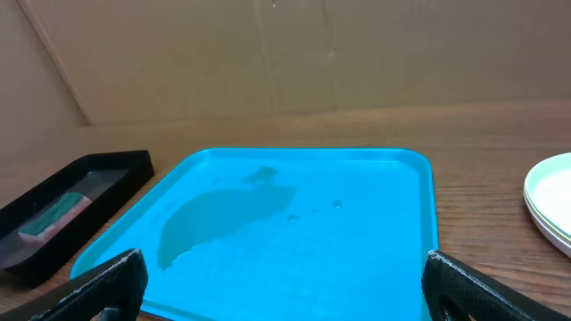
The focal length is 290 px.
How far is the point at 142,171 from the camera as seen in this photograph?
52.0 cm

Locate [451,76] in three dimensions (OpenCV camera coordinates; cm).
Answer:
(30.6, -15.1, 52.3)

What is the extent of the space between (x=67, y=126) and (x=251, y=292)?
961 millimetres

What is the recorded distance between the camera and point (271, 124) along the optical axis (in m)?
0.64

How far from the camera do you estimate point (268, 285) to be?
0.29 meters

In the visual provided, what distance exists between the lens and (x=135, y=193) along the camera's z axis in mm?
501

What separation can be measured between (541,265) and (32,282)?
0.55 m

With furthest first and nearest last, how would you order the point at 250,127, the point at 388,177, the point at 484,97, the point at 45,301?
the point at 250,127 > the point at 484,97 > the point at 388,177 > the point at 45,301

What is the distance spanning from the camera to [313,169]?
0.45m

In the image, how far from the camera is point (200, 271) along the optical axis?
12.72 inches

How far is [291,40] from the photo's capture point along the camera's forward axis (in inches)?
23.25

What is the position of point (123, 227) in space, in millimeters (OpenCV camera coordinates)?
(-229, 99, 414)

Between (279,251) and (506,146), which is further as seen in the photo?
(506,146)

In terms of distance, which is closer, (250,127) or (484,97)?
(484,97)

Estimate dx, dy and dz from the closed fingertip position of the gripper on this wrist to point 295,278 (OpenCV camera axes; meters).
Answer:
(0.013, 0.085, 0.195)

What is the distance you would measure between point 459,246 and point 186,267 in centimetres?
29.3

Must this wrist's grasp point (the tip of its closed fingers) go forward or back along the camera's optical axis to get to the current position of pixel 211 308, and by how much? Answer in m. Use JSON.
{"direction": "forward", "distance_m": 0.186}

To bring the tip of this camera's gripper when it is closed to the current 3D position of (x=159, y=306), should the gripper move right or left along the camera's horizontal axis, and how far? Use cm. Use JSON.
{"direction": "left", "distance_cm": 12.6}

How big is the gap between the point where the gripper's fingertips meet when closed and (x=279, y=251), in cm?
24.0

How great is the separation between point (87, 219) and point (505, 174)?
0.57 m

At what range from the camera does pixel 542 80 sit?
478 millimetres

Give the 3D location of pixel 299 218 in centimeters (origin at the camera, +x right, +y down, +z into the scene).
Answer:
(2.1, 7.5, 36.2)

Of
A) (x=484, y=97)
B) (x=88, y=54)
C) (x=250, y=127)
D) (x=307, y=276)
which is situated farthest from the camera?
(x=88, y=54)

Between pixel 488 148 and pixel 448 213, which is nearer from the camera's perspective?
pixel 448 213

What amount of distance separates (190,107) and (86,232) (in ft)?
1.43

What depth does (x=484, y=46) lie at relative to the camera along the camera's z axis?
1.581ft

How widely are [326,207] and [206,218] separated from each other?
16.5 centimetres
